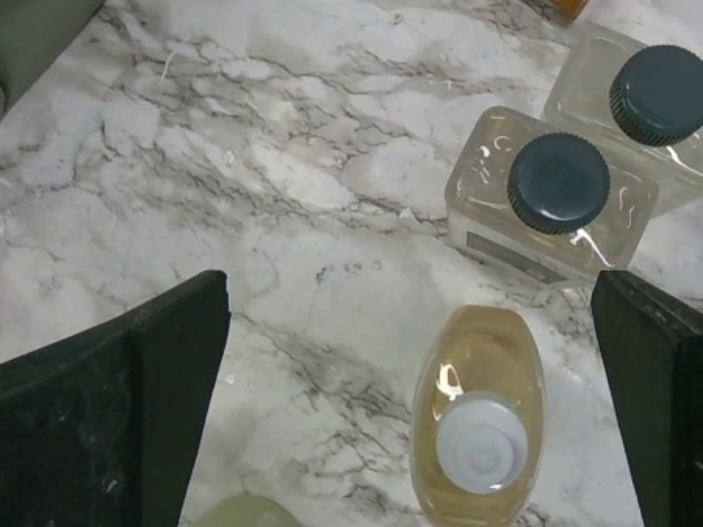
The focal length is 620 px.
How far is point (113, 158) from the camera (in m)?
0.408
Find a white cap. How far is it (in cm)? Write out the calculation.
Pixel: (479, 432)
Edges: (481, 391), (481, 493)
Apparent size = 493 - 391 = 102 px
Physical size ~ 3.1 cm
Distance from the camera = focal length * physical size / apparent size = 620 * 3.1 / 102 = 18.8 cm
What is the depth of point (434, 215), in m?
0.395
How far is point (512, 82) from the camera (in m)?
0.408
